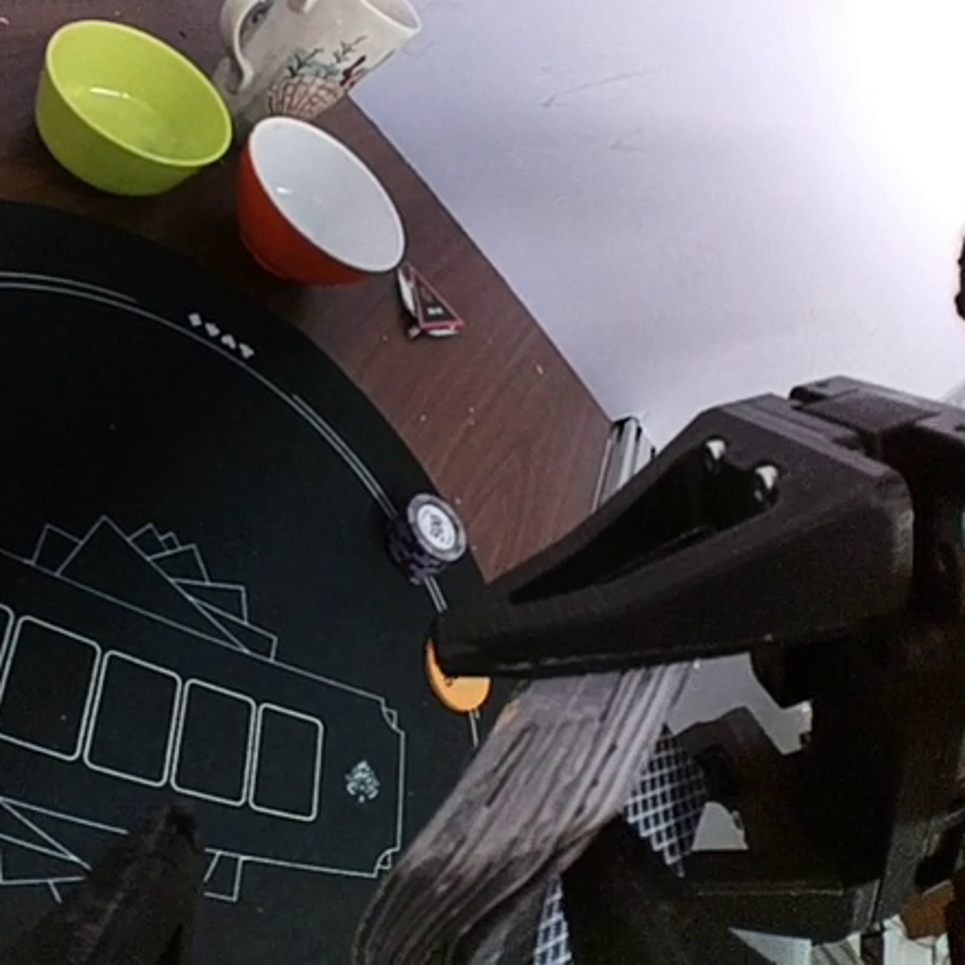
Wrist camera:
My camera shows the white mug; should I move up or down in this frame to point straight at it?
Answer: Up from the camera's view.
Could you estimate how far the green bowl at (x=123, y=112) is from the fingertips of the gripper? (Unit: mm)
Answer: The green bowl at (x=123, y=112) is 405 mm away.
by how far is the orange-and-white bowl at (x=289, y=223) above or below the gripper axis in the wrist cam image
(Unit: mm)
Answer: Go 45 mm up.
What is the remaining forward travel for the fingers to reach the white mug? (Unit: mm)
Answer: 404 mm forward.
What's the range from the camera to the orange-and-white bowl at (x=289, y=223)? (Unit: mm)
Answer: Close to 367 mm.
